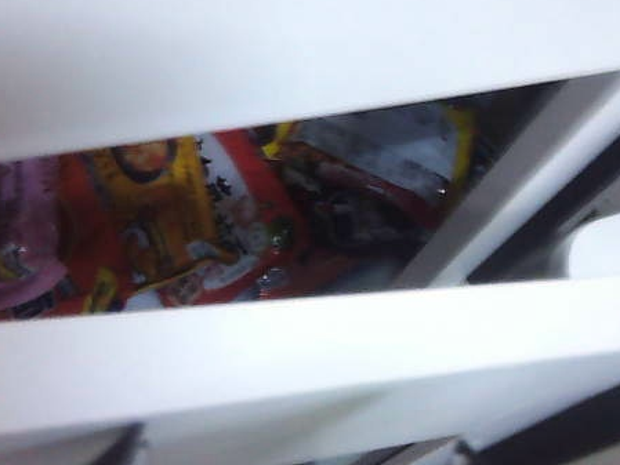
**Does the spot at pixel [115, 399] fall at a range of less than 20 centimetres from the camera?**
Yes

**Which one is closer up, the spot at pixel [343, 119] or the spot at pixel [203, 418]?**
spot at pixel [203, 418]

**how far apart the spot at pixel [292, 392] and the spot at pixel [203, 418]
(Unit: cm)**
1.7

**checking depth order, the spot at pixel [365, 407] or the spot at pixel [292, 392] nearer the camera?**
spot at pixel [292, 392]

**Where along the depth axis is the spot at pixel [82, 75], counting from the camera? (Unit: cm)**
9.7

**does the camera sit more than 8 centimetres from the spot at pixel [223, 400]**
Yes

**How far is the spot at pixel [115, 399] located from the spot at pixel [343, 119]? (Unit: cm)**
47.2

